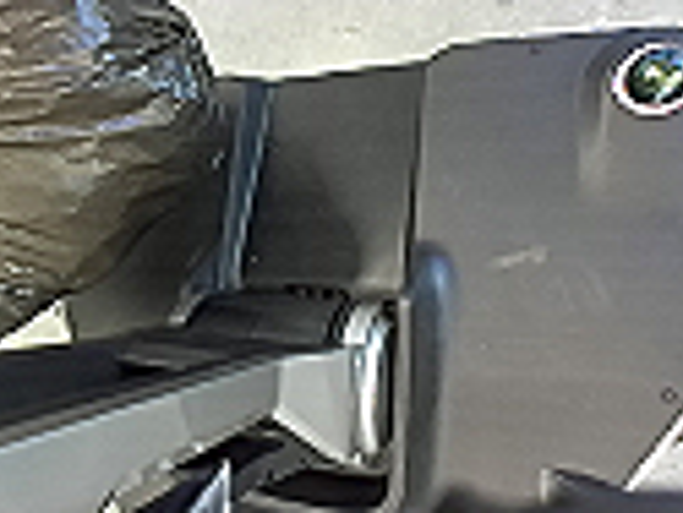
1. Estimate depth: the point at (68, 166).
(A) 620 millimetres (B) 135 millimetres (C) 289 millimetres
C
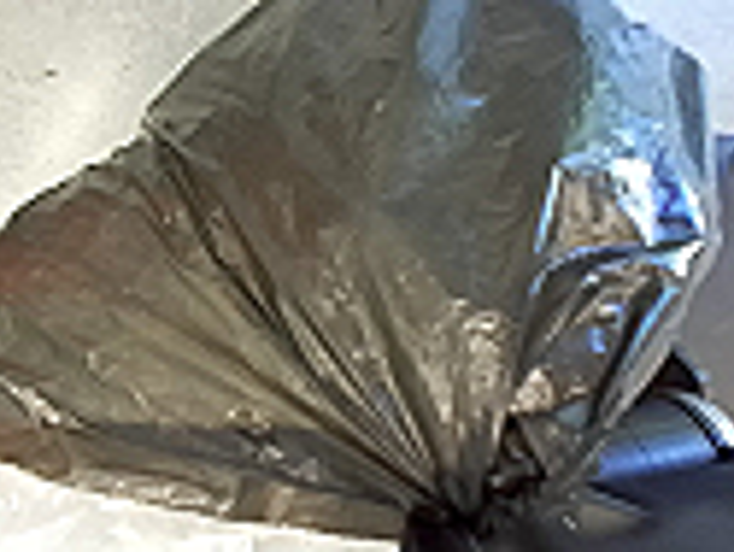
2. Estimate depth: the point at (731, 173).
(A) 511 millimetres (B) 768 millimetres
A
